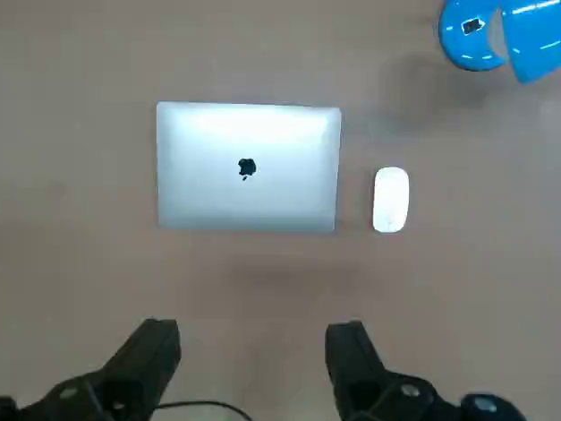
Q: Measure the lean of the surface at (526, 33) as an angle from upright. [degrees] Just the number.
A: 77
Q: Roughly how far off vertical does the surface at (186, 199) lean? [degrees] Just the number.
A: 87
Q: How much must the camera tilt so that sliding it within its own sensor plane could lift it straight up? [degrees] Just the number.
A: 81
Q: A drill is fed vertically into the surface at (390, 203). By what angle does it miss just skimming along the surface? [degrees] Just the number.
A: 89
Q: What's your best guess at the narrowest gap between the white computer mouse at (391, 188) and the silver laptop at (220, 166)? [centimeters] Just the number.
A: 6.2
